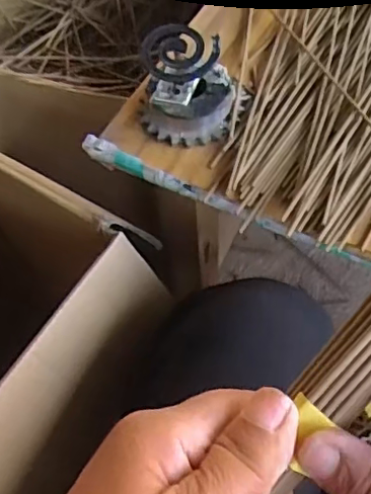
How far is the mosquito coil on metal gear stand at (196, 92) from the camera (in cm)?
48.4
